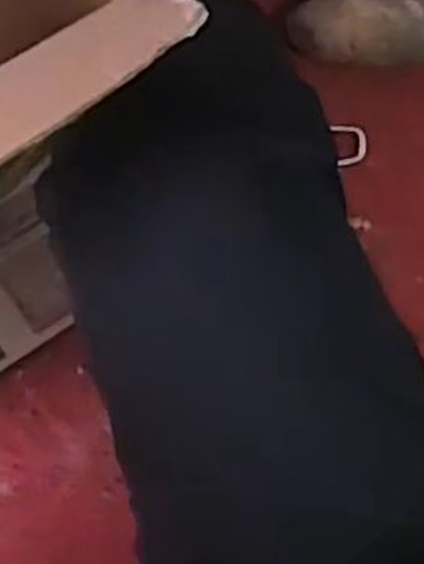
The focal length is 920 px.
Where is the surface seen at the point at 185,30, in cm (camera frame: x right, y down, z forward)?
(-0.8, -8.0, 28.9)

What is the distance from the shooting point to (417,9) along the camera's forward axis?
705 mm

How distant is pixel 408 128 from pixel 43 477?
1.335ft

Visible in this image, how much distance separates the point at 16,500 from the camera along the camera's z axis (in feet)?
2.328

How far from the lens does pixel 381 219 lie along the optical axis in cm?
75.9

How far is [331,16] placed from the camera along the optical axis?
0.700m

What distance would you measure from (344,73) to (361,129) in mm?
52

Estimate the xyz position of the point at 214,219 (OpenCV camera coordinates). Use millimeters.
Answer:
(1, -23, 341)

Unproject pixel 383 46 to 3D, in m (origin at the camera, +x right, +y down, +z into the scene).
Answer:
(0.135, -0.185, 0.706)

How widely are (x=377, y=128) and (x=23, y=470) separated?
1.289 feet

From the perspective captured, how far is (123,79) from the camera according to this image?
28.3 cm

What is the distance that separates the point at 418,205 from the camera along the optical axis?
30.17 inches

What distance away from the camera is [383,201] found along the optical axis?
2.494 feet

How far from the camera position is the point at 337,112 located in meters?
0.757

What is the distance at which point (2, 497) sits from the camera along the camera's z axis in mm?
708
